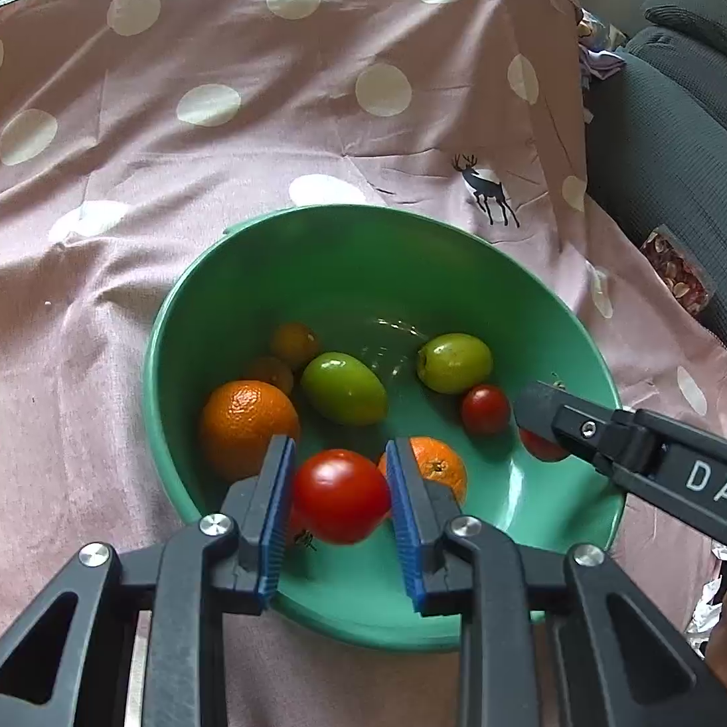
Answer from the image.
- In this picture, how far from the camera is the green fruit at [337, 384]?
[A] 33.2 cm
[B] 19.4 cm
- B
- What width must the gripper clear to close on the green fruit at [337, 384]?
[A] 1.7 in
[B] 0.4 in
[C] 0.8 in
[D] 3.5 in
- A
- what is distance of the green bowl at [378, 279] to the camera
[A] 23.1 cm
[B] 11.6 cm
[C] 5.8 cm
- A
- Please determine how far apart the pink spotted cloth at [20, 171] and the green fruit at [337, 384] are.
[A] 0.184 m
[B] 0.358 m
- B
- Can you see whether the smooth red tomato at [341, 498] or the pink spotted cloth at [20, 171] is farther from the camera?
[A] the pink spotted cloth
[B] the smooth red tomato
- A
